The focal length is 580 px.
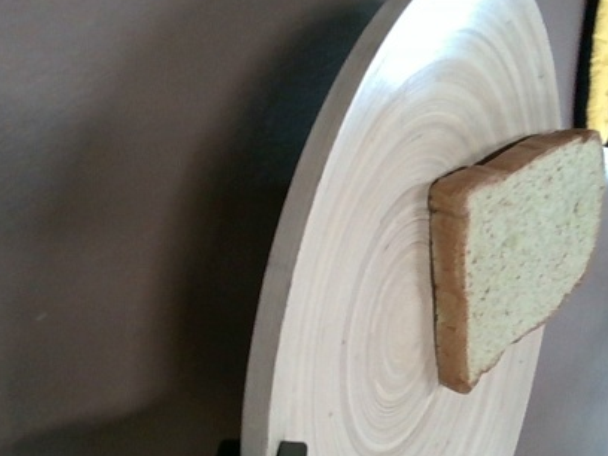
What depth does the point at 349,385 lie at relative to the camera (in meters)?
0.220

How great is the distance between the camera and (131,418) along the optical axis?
166mm

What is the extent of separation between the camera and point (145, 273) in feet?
0.547

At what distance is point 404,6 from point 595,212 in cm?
25.1

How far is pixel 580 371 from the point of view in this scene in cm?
75.5

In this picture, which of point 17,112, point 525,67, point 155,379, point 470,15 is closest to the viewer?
point 17,112

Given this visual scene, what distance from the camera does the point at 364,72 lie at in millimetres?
154

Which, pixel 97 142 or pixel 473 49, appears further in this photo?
pixel 473 49

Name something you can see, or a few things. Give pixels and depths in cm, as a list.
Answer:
- plate [365,362]: 23.1 cm
- bread [522,252]: 29.9 cm

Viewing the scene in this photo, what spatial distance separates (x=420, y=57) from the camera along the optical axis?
0.210 meters

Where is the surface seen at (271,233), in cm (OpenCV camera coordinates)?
(-1.2, 0.2, 21.2)

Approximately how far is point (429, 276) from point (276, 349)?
6.04 inches

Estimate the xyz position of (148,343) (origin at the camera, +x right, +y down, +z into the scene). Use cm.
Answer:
(-4.6, 3.5, 16.9)

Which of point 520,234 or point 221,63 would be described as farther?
point 520,234

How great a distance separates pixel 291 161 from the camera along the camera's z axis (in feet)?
0.714

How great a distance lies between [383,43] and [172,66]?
0.060 meters

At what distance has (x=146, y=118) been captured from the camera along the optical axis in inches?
6.44

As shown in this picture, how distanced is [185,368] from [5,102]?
94mm
